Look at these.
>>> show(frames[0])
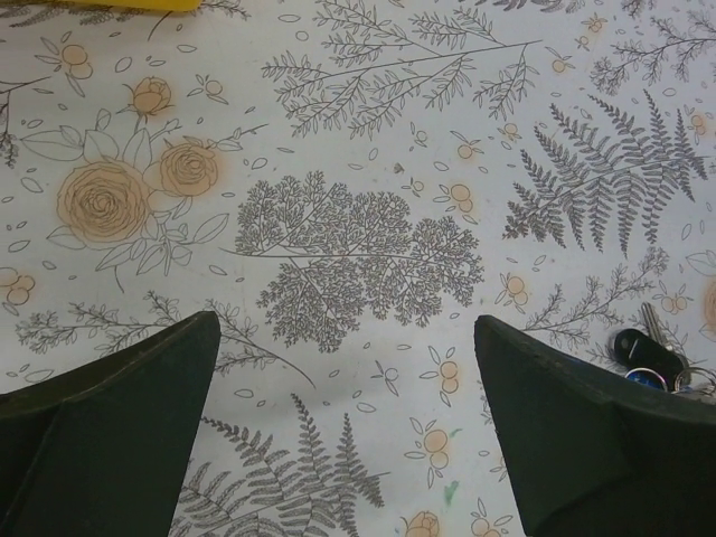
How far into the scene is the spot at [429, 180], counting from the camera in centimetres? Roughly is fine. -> 24 centimetres
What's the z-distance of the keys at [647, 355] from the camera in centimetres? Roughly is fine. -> 25 centimetres
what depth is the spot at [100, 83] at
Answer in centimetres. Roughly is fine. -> 21 centimetres
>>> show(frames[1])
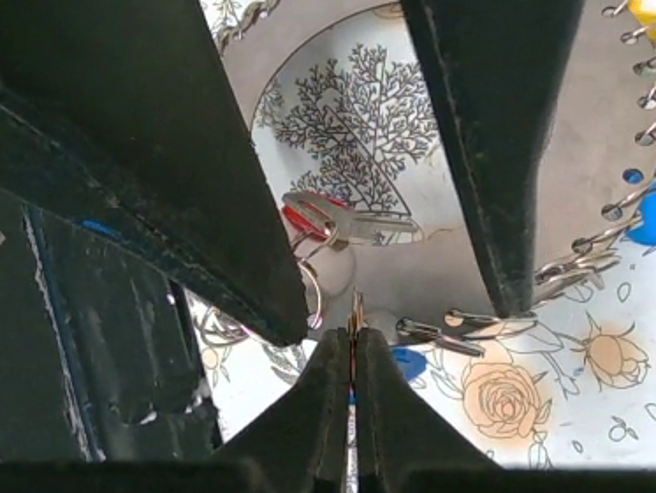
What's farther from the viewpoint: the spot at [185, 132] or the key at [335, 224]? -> the key at [335, 224]
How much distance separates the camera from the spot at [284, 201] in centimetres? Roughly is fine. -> 19 centimetres
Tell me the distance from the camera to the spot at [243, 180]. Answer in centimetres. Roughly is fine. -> 11 centimetres
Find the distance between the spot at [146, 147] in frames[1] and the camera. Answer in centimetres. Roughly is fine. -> 9 centimetres
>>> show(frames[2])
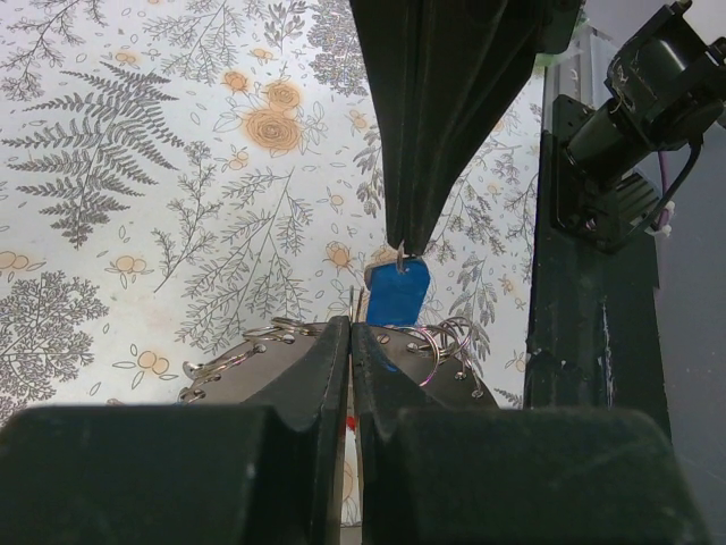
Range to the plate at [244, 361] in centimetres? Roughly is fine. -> 16 centimetres
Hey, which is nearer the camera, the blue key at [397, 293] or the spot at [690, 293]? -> the blue key at [397, 293]
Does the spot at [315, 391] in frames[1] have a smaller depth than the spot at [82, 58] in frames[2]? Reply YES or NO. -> YES
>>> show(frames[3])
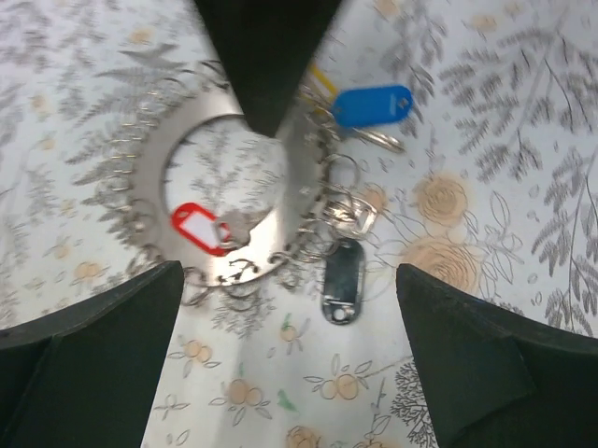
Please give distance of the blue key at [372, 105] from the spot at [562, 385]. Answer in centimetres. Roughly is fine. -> 18 centimetres
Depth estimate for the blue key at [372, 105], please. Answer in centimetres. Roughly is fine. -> 21 centimetres
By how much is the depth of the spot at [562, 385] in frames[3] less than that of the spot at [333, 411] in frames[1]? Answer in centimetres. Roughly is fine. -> 4 centimetres
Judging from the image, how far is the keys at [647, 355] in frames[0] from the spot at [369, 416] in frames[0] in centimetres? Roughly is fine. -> 16 centimetres
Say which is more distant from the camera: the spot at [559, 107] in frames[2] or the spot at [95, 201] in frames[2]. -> the spot at [559, 107] in frames[2]
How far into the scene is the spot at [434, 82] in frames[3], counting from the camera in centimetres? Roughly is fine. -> 22 centimetres
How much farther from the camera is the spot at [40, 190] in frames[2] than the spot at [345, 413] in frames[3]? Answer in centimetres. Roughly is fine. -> 7 centimetres
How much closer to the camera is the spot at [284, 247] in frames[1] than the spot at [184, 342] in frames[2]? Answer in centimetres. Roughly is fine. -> 13 centimetres
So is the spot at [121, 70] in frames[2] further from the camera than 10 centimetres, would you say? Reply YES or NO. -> YES
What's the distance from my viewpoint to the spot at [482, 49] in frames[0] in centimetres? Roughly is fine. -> 25 centimetres
